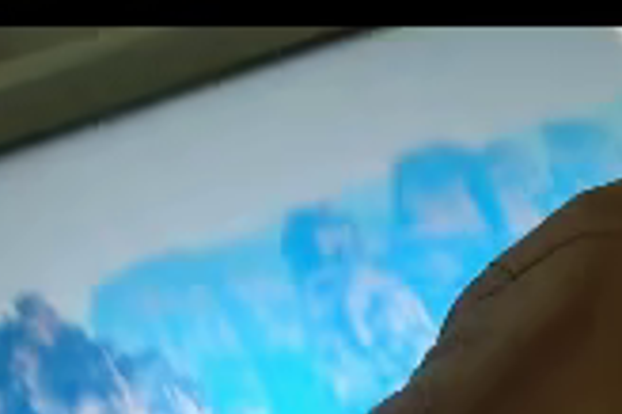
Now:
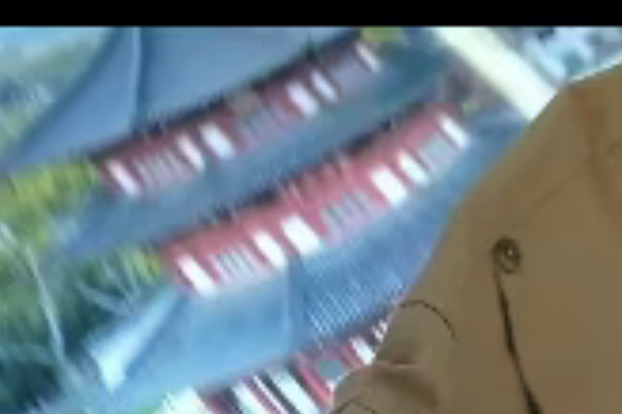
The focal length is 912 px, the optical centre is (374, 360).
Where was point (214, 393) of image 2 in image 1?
out of view
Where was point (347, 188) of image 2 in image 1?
out of view
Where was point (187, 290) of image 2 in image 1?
out of view
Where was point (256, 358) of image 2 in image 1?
out of view
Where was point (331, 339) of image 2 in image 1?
out of view
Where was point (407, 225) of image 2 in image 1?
out of view
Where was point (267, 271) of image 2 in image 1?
out of view
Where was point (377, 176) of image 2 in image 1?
out of view
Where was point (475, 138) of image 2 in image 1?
out of view
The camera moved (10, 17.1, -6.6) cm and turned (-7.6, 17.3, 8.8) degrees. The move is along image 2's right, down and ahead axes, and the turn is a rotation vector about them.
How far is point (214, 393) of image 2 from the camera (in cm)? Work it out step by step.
In image 1: out of view, so can't triangulate
Depth by eye ~ 48.4 cm
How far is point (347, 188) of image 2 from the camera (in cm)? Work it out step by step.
In image 1: out of view, so can't triangulate
Depth by eye ~ 54.4 cm
